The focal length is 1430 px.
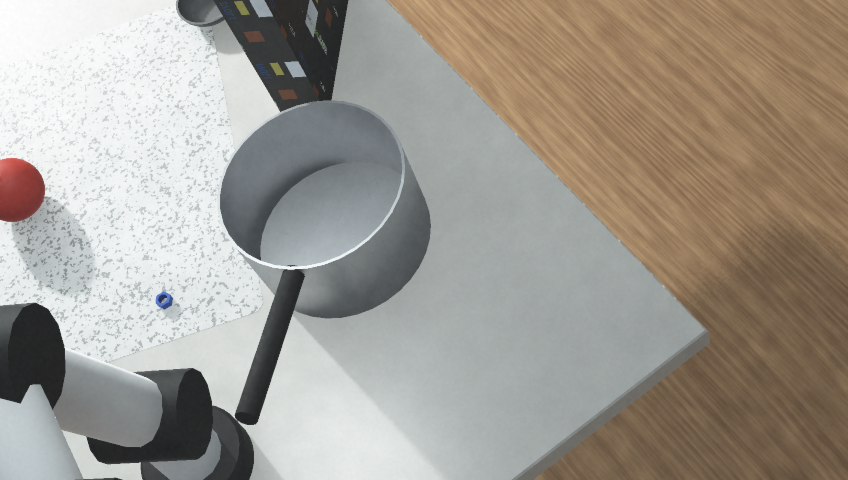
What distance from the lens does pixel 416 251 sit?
58.24 inches

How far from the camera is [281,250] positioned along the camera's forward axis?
1547 millimetres

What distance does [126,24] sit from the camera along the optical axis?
1.780 meters

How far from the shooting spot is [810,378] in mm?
2041

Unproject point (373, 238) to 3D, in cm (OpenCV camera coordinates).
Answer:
(-4.9, -0.1, 139.5)

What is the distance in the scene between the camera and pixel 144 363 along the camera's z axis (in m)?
1.525

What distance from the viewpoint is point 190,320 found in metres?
1.537

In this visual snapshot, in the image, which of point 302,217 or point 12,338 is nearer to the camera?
point 12,338

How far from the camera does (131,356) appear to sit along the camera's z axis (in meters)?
1.534

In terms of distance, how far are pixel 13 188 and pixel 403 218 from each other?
482 millimetres

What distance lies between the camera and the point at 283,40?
1505mm

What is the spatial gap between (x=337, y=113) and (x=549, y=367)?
350 mm

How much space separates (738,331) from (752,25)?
0.561m

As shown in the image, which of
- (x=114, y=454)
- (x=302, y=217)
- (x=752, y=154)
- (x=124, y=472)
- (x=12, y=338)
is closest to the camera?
(x=12, y=338)

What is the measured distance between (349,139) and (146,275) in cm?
27.4

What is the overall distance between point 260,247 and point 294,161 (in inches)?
3.97

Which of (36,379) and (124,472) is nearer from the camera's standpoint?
(36,379)

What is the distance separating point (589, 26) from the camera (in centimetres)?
245.1

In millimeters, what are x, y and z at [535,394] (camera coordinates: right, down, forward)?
(109, 151, 1391)

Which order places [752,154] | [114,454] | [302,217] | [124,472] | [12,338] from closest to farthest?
[12,338] < [114,454] < [124,472] < [302,217] < [752,154]

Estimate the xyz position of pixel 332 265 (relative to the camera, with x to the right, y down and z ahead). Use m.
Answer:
(-0.089, 0.025, 1.395)

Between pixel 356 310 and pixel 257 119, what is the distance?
11.77 inches
